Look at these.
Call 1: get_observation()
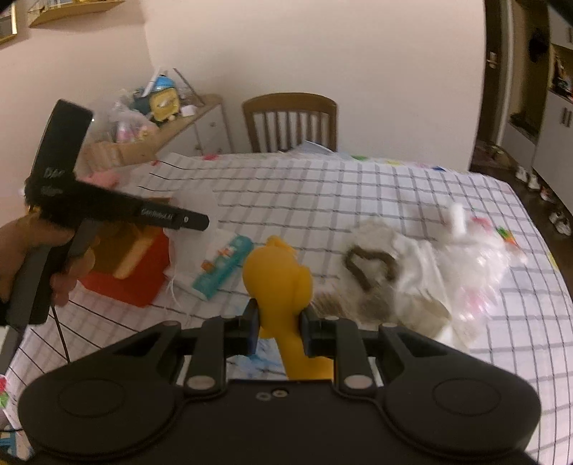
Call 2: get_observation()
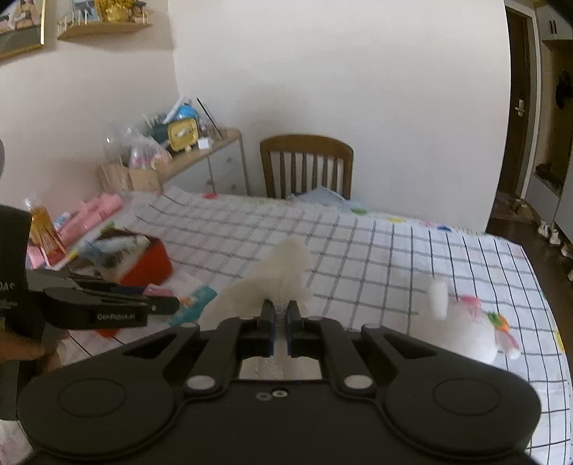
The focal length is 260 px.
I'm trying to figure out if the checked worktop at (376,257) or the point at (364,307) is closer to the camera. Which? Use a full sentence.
Of the checked worktop at (376,257) and the point at (364,307), the shallower in depth is the point at (364,307).

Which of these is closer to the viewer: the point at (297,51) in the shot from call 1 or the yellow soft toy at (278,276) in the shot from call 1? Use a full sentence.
In the comparison between the point at (297,51) in the shot from call 1 and the yellow soft toy at (278,276) in the shot from call 1, the closer to the camera is the yellow soft toy at (278,276) in the shot from call 1.

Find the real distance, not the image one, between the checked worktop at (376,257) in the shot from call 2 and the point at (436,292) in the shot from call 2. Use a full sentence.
The actual distance between the checked worktop at (376,257) in the shot from call 2 and the point at (436,292) in the shot from call 2 is close to 20.6 cm.

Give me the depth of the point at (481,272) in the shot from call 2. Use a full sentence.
The point at (481,272) in the shot from call 2 has a depth from the camera of 36.3 cm.

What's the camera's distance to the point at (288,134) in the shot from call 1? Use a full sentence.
The distance from the camera to the point at (288,134) in the shot from call 1 is 116.7 cm.

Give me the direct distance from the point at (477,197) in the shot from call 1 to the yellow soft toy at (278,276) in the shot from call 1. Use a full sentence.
Between the point at (477,197) in the shot from call 1 and the yellow soft toy at (278,276) in the shot from call 1, the distance is 51.5 cm.

